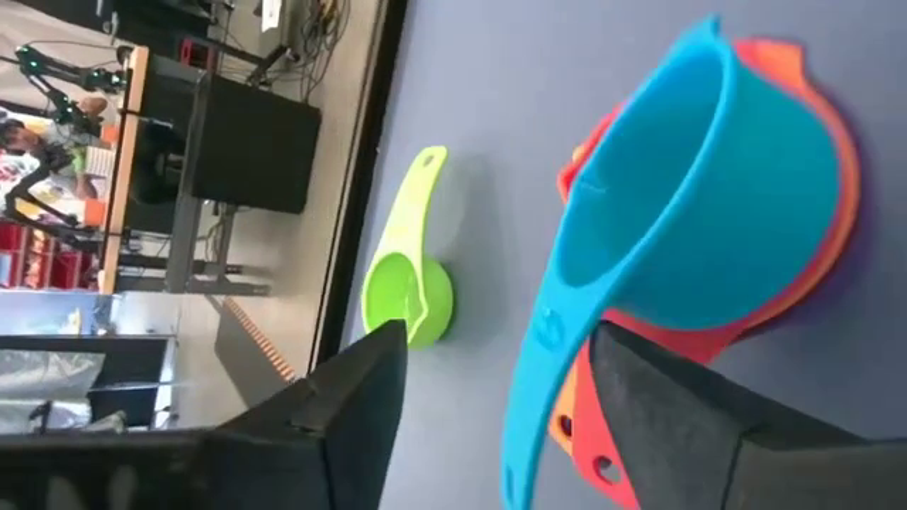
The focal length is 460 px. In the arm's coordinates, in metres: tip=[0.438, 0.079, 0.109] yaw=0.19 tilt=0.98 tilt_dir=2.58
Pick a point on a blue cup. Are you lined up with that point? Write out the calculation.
Blue cup: at (697, 220)
Going straight down, the gripper lands at: (690, 354)
Error right in the picture ≈ 0.040 m
Error up in the picture ≈ 0.024 m
Picture right, in the arm's axes = (cos(yaw), sin(yaw)) = (cos(0.19), sin(0.19)) = (0.982, 0.189)
Picture up, in the arm's axes = (-sin(yaw), cos(yaw)) = (-0.189, 0.982)
Move = error right × picture right + error up × picture up = 0.040 × (0.982, 0.189) + 0.024 × (-0.189, 0.982) = (0.035, 0.031) m
New position = tip + move = (0.438, 0.079) + (0.035, 0.031) = (0.473, 0.110) m
Length of the move = √(0.035² + 0.031²) = 0.047 m
Lined up (within 0.02 m)? 0.047 ≥ 0.02, so no
